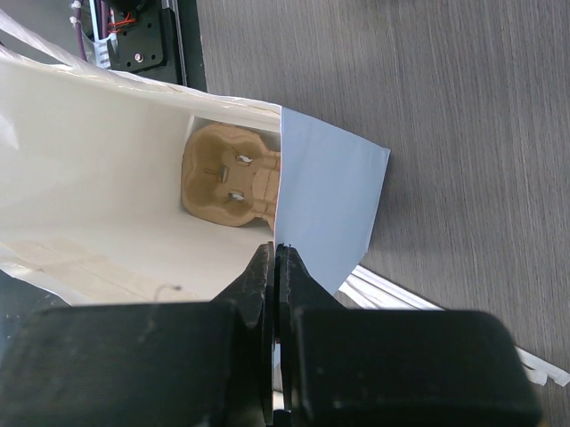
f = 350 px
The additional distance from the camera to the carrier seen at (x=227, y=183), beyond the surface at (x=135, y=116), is 81 mm.
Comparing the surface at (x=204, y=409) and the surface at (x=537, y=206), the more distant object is the surface at (x=537, y=206).
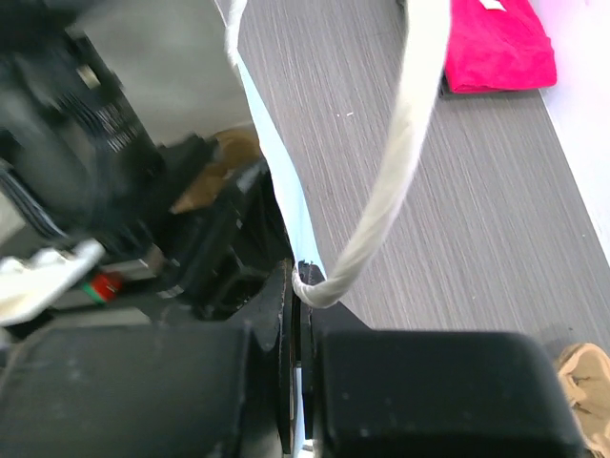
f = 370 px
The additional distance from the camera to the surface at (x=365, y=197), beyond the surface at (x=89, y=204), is 355 mm.
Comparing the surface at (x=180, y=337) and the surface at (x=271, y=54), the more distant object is the surface at (x=271, y=54).
